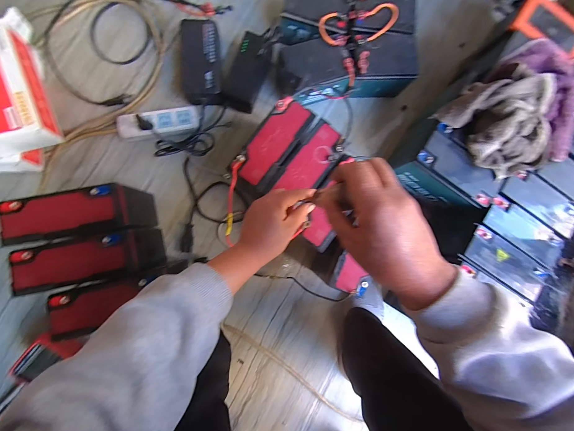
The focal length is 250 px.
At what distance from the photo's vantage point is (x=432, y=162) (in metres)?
0.475

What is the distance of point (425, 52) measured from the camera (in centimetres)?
69.1

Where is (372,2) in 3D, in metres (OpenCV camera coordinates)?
(0.189, -0.470, 0.546)

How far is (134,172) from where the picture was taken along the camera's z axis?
0.570 m

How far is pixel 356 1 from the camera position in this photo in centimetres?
54.6

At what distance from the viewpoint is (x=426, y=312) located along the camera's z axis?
0.212 meters

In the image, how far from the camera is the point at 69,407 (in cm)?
16.9

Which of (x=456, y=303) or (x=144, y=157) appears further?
(x=144, y=157)

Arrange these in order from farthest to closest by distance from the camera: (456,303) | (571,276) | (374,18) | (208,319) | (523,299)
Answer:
1. (571,276)
2. (374,18)
3. (523,299)
4. (208,319)
5. (456,303)

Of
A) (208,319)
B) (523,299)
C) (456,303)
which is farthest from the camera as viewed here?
(523,299)

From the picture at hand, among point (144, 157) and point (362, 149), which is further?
point (362, 149)

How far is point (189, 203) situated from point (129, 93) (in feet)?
0.948

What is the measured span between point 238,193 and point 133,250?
24.4 cm

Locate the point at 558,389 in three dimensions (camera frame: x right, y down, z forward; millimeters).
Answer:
(199, 128, 181)

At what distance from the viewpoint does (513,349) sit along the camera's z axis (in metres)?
0.186

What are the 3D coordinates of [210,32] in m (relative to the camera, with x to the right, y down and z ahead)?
(-0.172, -0.410, 0.553)

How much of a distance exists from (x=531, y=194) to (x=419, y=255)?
1.599ft

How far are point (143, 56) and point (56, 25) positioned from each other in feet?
0.608

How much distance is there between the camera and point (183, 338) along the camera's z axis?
9.02 inches

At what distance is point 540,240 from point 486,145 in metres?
0.228

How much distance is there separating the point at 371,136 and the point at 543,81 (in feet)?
1.046

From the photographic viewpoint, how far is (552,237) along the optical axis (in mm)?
497
